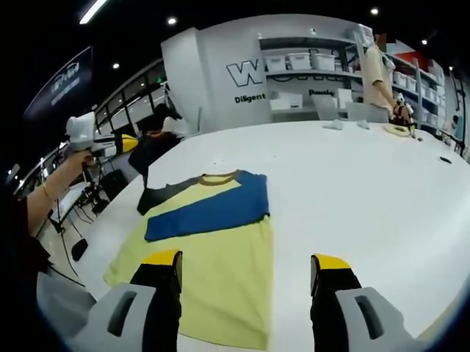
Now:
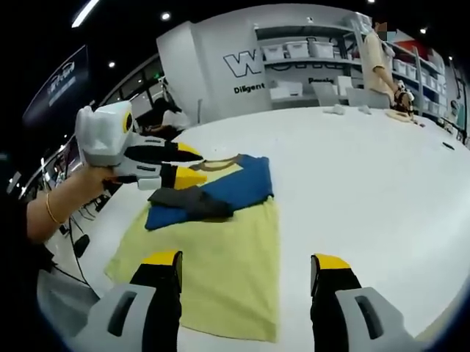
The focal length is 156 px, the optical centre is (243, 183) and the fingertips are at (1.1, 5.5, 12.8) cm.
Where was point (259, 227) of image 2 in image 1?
[255, 245]
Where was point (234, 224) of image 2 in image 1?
[231, 241]
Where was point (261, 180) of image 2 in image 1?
[258, 199]
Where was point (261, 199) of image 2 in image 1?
[258, 218]
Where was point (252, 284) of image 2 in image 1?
[246, 298]
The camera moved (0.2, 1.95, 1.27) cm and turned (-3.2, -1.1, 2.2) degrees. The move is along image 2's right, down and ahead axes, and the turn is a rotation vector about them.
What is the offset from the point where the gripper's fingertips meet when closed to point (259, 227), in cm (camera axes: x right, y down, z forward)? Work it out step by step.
Same point in image 1: (255, 245)
Lens distortion: small
Corrected for the turn = (255, 245) rotated by (3.2, 1.1, -2.2) degrees = (260, 235)
Shift in y = 235 - 227 = 8 px, too small to triangulate
Estimated depth ≈ 24.3 cm
Right of the camera ≈ 2.6 cm
Down from the camera ≈ 7.1 cm
Offset = (right, down, depth) - fingertips = (2.6, 7.1, 24.3) - (1.1, 5.5, 12.8) = (1.5, 1.6, 11.5) cm
Would closing now pinch that exact spot? no
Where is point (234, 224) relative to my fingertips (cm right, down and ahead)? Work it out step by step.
Same point in image 1: (231, 241)
Lens distortion: small
Corrected for the turn = (231, 241) rotated by (3.2, 1.1, -2.2) degrees = (236, 232)
Shift in y = 232 - 224 = 8 px, too small to triangulate
Estimated depth ≈ 26.1 cm
Right of the camera ≈ -1.5 cm
Down from the camera ≈ 7.1 cm
Offset = (right, down, depth) - fingertips = (-1.5, 7.1, 26.1) - (1.1, 5.5, 12.8) = (-2.6, 1.6, 13.3) cm
Would closing now pinch that exact spot? no
